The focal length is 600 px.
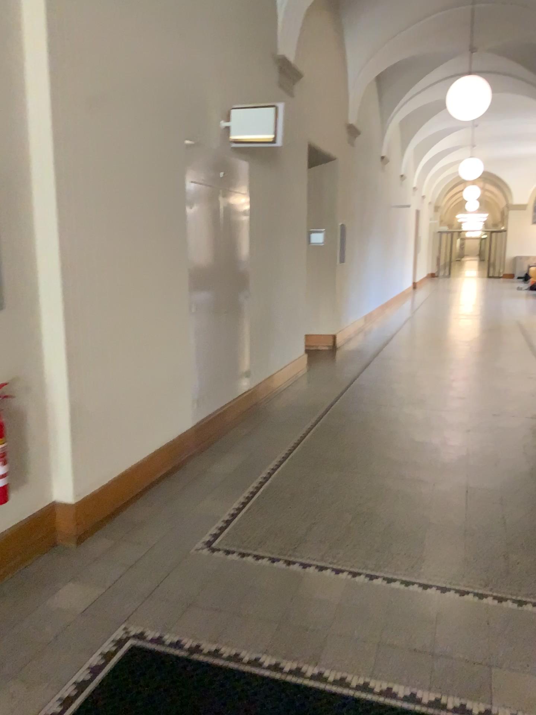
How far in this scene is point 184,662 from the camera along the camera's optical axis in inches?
87.1

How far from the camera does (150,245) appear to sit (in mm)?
3662

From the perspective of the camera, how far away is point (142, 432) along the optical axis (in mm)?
3717

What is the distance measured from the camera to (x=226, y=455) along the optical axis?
4.39m

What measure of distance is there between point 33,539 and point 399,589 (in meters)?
1.74

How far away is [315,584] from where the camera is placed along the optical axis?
270 cm

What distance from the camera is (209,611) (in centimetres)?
248

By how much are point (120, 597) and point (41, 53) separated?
2447mm

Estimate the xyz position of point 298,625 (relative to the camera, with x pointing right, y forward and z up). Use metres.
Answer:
(0.13, 2.39, -1.10)

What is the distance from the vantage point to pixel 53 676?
6.95 feet

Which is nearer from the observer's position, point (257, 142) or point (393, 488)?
point (393, 488)

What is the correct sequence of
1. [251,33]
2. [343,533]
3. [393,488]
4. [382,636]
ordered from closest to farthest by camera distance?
[382,636] → [343,533] → [393,488] → [251,33]

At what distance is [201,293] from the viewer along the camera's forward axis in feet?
14.3

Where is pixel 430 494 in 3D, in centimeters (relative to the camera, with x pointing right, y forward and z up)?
(100, 366, -89)

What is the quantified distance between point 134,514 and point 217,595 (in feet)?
3.20

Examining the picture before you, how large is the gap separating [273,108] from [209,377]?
2090 millimetres

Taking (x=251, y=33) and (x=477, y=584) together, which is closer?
(x=477, y=584)

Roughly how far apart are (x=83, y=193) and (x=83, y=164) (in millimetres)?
138

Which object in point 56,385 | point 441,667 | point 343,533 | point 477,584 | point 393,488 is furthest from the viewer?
point 393,488

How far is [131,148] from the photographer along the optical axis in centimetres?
339

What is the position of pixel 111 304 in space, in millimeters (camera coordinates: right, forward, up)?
(-862, 3320, 251)

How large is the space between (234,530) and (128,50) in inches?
105

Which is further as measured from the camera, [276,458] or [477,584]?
[276,458]
